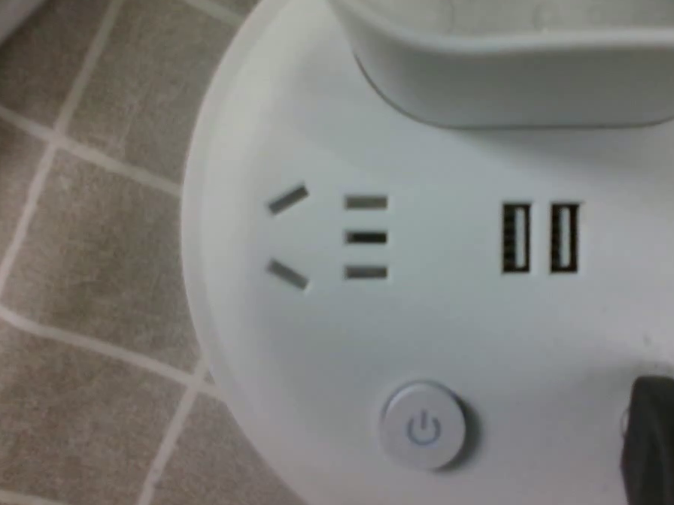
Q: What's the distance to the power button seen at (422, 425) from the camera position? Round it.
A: 12 cm
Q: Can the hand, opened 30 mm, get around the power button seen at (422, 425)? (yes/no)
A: yes
